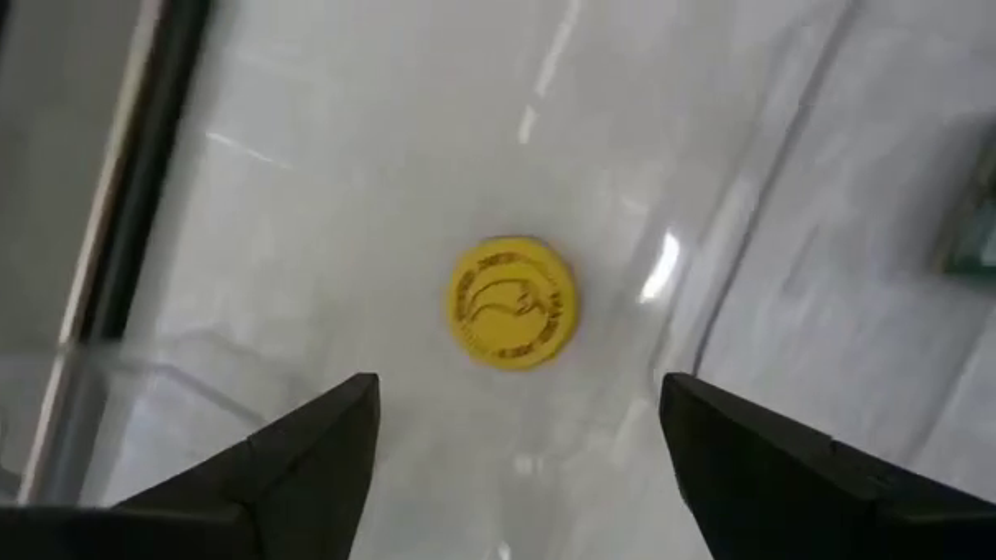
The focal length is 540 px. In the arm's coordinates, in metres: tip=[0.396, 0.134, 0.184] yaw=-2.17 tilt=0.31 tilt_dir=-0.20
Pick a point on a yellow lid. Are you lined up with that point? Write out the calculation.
Yellow lid: pixel (511, 297)
Where the gripper would land: (531, 342)
Gap right in the picture ≈ -0.007 m
Gap up in the picture ≈ 0.016 m
Picture right, in the arm's axes = (cos(yaw), sin(yaw)) = (cos(-2.17), sin(-2.17)) = (-0.564, -0.826)
Picture up, in the arm's axes = (-sin(yaw), cos(yaw)) = (0.826, -0.564)
Move = gap right · picture right + gap up · picture up = -0.007 · (-0.564, -0.826) + 0.016 · (0.826, -0.564) = (0.017, -0.003) m
Goal = tip + move = (0.396, 0.134) + (0.017, -0.003) = (0.413, 0.131) m
Length of the move = √(0.017² + (-0.003)²) = 0.017 m
Lined up (within 0.02 m)? 0.017 < 0.02, so yes
